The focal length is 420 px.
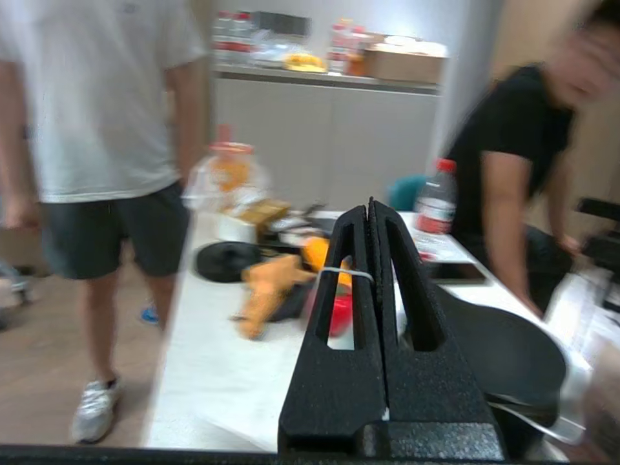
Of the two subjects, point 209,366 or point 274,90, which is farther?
point 274,90

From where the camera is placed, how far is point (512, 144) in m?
1.028

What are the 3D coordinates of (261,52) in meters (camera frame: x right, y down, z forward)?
(-0.220, -0.836, 1.940)

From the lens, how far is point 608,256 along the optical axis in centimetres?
88.7

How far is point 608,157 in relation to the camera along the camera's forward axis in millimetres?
2231

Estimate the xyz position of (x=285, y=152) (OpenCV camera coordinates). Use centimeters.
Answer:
(-11.3, -38.6, 201.5)

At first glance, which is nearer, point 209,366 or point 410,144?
point 209,366

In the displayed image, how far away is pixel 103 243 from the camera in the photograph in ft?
3.918

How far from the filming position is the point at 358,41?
78.07 inches

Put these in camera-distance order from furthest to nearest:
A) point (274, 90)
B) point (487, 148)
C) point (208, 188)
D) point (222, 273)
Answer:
point (274, 90) → point (487, 148) → point (208, 188) → point (222, 273)

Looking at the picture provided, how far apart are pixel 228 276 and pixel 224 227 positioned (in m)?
0.157

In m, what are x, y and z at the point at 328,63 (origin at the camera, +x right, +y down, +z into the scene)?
(0.091, -0.816, 1.999)

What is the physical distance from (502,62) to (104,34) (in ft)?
5.857

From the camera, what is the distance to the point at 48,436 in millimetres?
1373

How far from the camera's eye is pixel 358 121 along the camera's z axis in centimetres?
200.6

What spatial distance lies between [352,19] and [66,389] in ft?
6.726

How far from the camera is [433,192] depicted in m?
0.846

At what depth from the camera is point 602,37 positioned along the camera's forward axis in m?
0.881

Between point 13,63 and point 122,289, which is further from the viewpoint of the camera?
point 122,289

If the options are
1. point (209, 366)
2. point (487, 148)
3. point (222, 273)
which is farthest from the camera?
point (487, 148)

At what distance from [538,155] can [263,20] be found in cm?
151.3

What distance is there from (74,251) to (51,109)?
375 millimetres

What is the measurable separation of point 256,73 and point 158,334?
1244 millimetres
